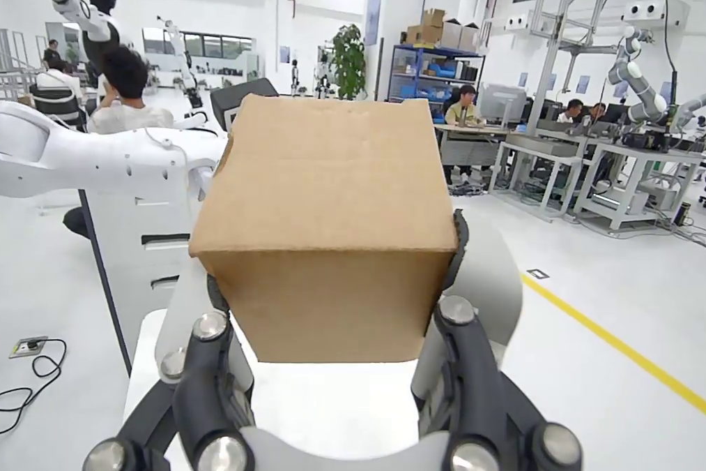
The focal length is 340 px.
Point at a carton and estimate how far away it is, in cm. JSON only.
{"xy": [324, 230], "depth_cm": 9.9}
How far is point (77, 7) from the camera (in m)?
1.297
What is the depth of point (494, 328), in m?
0.088
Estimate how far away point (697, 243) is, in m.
3.140
